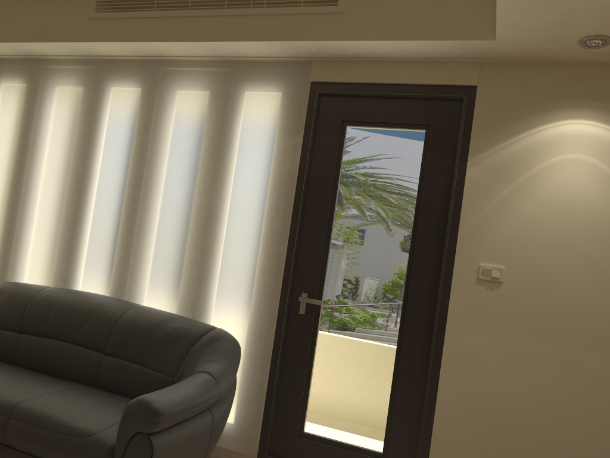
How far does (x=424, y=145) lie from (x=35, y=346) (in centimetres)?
270

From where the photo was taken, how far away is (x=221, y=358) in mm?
2992

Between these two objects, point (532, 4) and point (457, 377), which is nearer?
point (532, 4)

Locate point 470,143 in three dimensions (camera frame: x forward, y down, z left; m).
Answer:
(2.99, -0.48, -0.93)

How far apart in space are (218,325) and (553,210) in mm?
2090

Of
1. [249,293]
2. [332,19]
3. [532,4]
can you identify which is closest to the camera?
[532,4]

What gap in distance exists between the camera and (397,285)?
3.11m

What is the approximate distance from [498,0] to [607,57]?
2.69 feet

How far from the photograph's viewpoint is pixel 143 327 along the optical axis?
314cm

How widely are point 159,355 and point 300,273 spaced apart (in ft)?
3.15

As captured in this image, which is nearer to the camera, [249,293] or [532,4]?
[532,4]

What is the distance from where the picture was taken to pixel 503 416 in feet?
9.20

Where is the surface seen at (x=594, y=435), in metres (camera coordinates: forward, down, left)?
(2.66, 1.03, -1.45)

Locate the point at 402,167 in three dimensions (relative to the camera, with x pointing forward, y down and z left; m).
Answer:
(3.16, -0.37, -0.59)

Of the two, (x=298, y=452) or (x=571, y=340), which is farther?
(x=298, y=452)

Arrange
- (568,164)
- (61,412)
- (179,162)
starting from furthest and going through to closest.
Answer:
(179,162)
(568,164)
(61,412)

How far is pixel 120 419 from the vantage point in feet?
8.55

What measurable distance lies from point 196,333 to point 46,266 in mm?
1542

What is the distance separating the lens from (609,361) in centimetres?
266

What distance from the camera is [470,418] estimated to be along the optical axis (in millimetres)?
2857

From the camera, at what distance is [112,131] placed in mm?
3820

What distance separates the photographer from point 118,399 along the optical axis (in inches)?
114

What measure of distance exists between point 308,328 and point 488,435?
1153 mm
